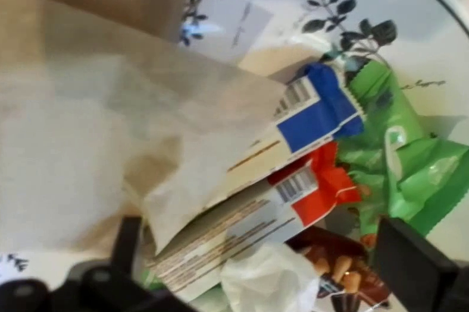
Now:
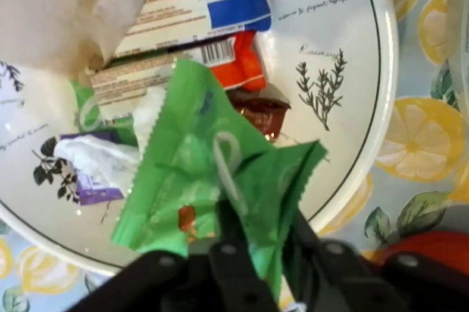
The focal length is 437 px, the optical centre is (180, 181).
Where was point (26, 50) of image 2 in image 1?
[40, 240]
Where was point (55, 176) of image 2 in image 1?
out of view
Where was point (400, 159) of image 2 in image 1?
out of view
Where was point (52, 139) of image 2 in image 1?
hidden
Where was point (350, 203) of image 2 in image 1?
hidden
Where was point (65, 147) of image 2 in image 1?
out of view
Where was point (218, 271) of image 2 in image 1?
on the gripper
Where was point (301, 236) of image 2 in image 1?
on the gripper
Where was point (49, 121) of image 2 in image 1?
hidden
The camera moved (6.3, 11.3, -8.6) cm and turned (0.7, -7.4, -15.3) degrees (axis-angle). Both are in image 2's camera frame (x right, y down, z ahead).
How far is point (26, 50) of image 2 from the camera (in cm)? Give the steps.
Match in image 1: (40, 240)
Lens distortion: small
Without the rotation = (40, 240) rotated by (-0.7, 7.4, 15.3) degrees = (89, 213)
Parallax in y = 213 − 50 = 163 px
Pixels from centre = 213 − 181 = 32 px
Depth = (focal length × move down − pixels from centre × move ahead) ÷ parallax = (437 × 11.3 − 32 × (-8.6)) ÷ 163 = (4938.1 − (-275.2)) ÷ 163 = 5213.3 ÷ 163 = 32.0 cm
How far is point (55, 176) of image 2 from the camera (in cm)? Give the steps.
Match in image 1: out of view, so can't triangulate
Depth by eye ≈ 39.0 cm
